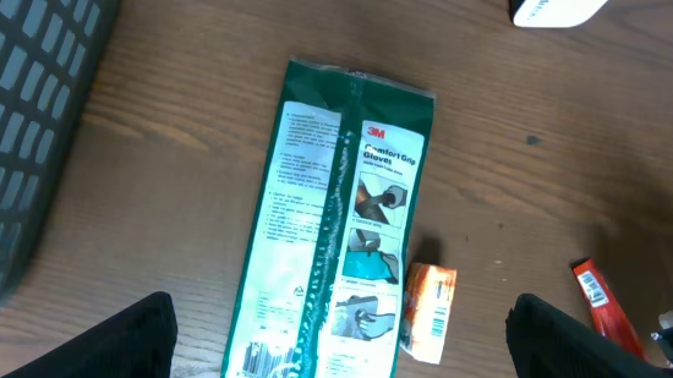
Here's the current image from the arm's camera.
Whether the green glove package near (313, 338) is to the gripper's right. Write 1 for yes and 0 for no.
0
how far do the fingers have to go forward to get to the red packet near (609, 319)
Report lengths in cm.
20.8 cm
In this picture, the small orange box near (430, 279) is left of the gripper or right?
right
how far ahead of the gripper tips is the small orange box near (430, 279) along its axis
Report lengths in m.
0.182 m
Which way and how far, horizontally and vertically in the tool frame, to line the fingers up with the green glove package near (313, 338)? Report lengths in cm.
2.0 cm to the left, 17.9 cm down
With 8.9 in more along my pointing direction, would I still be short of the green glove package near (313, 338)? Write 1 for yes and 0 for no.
0
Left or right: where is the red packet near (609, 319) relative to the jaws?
right
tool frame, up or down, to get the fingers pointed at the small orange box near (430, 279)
down
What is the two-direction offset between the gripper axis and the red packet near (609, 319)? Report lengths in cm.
26.0 cm to the right, 21.8 cm down
